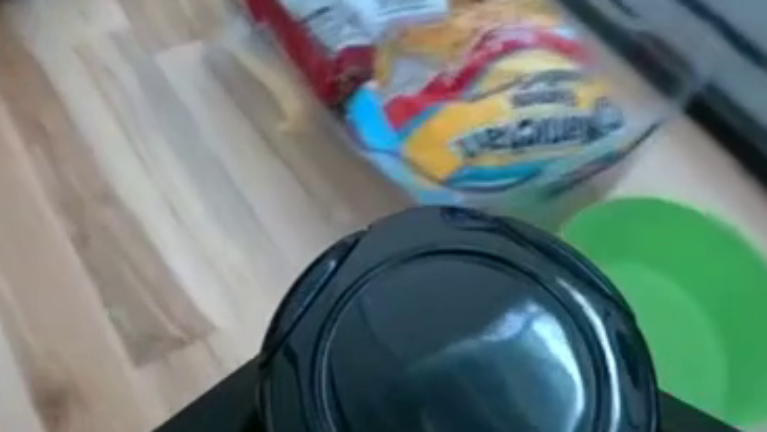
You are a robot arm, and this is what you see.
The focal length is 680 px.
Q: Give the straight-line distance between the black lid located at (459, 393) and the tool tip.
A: 3.6 cm
